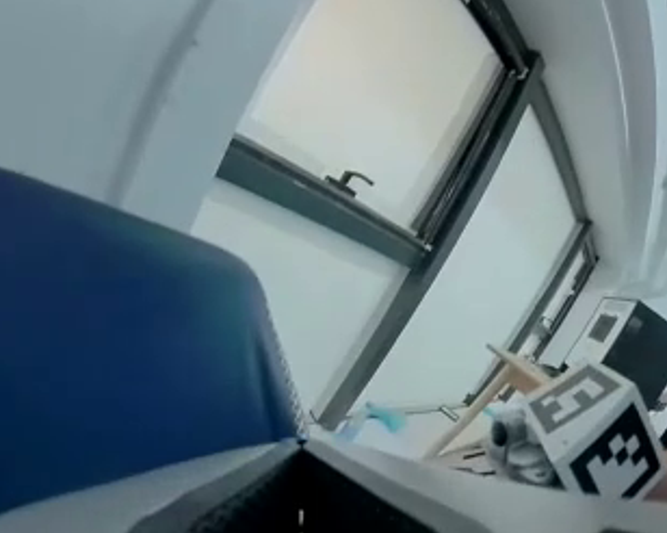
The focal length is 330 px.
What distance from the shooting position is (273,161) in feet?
2.472

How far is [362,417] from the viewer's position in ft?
4.566

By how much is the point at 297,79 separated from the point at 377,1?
1.096 feet

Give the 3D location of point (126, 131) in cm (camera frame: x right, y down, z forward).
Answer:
(-25.6, -17.4, 34.6)

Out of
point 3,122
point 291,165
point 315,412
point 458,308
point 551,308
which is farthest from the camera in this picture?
point 551,308

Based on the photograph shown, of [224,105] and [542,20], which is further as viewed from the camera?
[542,20]

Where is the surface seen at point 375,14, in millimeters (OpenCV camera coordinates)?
(129, -685, 769)

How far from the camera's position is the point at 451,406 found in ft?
6.440

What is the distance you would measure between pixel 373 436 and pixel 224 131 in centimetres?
139.7

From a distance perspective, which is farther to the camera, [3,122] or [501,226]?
[501,226]

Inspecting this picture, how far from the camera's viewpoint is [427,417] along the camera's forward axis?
5.536 ft

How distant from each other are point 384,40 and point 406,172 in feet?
1.346

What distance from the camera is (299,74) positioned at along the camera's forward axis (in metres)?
0.741

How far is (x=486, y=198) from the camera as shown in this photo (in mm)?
1288

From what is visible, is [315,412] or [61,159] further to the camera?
[315,412]

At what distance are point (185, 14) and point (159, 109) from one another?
0.128 meters

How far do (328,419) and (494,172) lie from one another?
3.851ft

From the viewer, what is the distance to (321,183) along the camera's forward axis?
0.852 metres

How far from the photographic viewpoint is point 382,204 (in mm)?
1058

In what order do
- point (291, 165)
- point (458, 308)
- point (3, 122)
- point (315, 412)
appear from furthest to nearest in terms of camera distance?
point (458, 308) > point (315, 412) > point (291, 165) > point (3, 122)

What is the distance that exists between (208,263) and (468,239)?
1.268 m

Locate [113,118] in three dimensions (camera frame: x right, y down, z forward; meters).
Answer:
(-0.267, -0.188, 0.331)

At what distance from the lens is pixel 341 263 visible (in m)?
1.022
